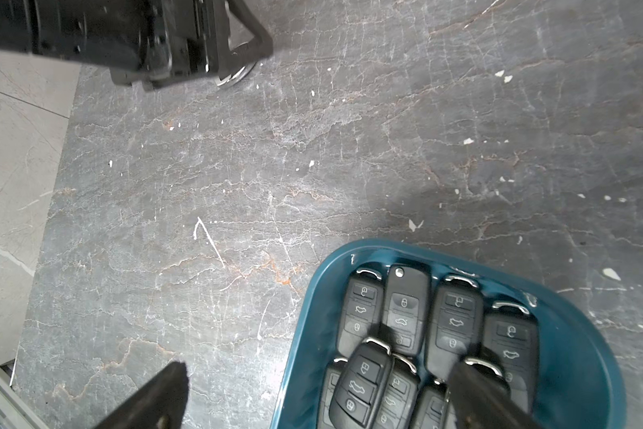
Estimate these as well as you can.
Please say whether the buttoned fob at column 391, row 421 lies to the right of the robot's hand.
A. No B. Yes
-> B. Yes
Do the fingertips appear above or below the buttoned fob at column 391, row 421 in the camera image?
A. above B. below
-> A. above
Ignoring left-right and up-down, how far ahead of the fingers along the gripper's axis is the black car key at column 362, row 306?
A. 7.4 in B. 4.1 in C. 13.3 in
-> B. 4.1 in
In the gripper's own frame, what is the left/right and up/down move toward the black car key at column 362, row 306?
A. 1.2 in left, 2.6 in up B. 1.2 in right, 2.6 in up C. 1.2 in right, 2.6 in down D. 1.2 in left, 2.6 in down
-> C. 1.2 in right, 2.6 in down
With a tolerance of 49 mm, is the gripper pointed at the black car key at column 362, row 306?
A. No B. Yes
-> A. No
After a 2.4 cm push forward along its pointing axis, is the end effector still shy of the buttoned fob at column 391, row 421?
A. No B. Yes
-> B. Yes
